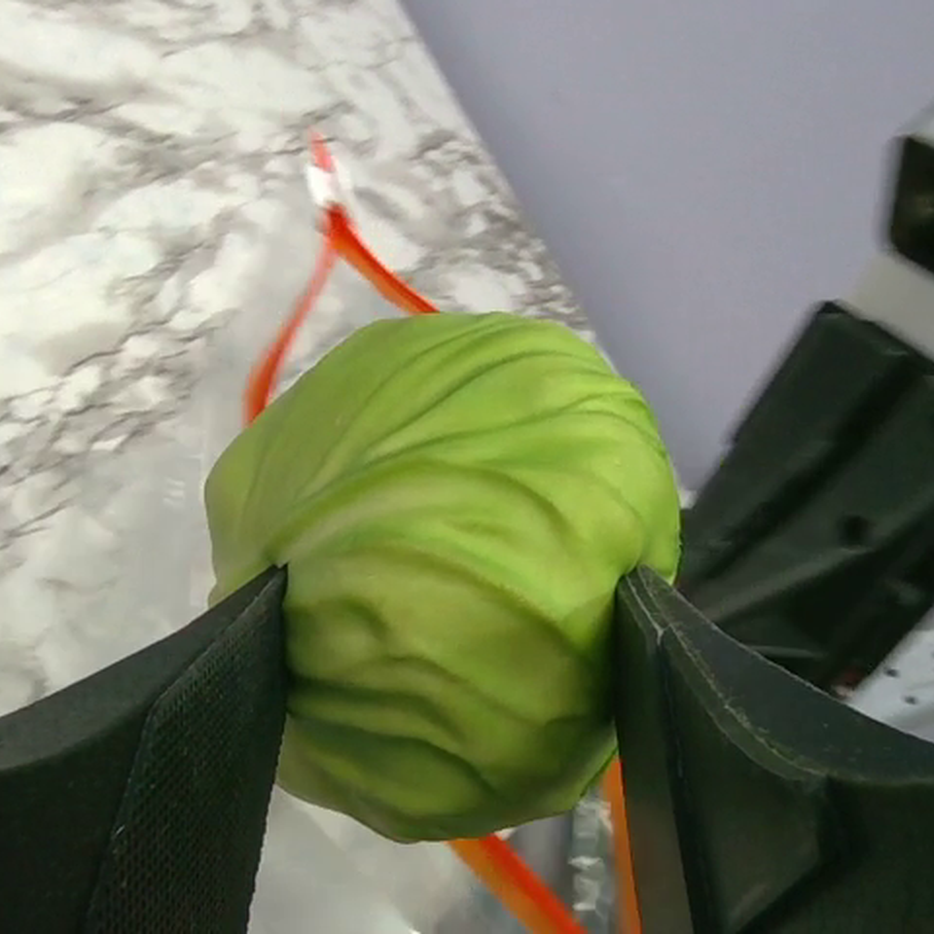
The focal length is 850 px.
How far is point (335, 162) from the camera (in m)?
0.653
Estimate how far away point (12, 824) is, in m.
0.057
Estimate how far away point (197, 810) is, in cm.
9.2
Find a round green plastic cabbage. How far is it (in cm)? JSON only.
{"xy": [448, 481], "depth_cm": 12.8}
